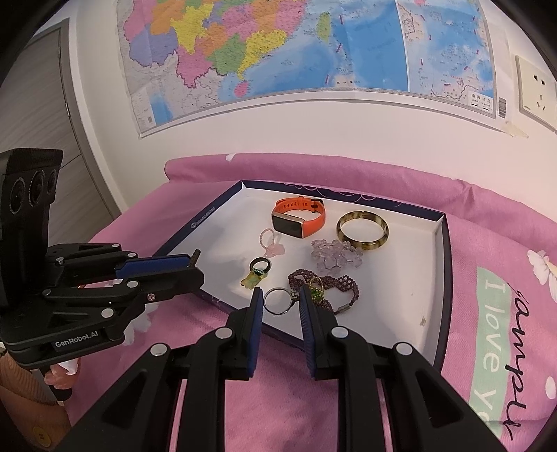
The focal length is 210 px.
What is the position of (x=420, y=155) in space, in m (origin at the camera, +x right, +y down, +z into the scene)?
(0.201, -0.122, 0.240)

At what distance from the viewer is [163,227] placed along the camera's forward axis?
1.067 feet

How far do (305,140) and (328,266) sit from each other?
0.229 m

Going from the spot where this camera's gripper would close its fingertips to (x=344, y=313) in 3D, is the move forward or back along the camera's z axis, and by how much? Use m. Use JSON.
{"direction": "forward", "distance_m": 0.039}

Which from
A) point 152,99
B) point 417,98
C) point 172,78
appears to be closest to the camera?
point 417,98

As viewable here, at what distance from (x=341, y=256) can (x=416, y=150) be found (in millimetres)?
200

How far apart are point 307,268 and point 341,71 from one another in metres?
0.270

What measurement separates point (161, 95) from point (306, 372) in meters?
0.645

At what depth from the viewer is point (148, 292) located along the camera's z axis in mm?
103

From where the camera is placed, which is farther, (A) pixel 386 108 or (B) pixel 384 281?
(A) pixel 386 108

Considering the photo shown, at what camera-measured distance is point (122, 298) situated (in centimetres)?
8.6

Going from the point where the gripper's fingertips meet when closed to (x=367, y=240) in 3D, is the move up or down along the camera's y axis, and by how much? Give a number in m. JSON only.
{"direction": "up", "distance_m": 0.036}

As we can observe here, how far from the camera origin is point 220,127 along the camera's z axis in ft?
1.295

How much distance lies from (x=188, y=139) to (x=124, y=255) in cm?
45.3

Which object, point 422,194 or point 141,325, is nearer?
point 141,325

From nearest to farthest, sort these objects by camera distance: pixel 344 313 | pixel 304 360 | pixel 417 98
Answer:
pixel 304 360
pixel 344 313
pixel 417 98

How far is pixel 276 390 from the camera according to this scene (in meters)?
0.129

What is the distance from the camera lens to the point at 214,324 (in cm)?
18.1

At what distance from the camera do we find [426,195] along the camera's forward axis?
0.810 ft

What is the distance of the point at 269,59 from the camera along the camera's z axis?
249mm

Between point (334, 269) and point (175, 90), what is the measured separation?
20.61 inches

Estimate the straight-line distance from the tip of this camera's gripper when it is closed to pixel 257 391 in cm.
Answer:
7.9

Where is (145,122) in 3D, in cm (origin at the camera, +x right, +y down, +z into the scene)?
(-43.1, -37.9, 50.9)

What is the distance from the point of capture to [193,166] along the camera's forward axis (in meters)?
0.479

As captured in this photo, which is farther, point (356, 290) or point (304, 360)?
point (356, 290)

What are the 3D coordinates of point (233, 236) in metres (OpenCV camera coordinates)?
(-0.059, -0.006, 0.270)

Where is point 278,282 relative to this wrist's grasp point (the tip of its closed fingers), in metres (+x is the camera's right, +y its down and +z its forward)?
(-0.003, 0.004, 0.076)
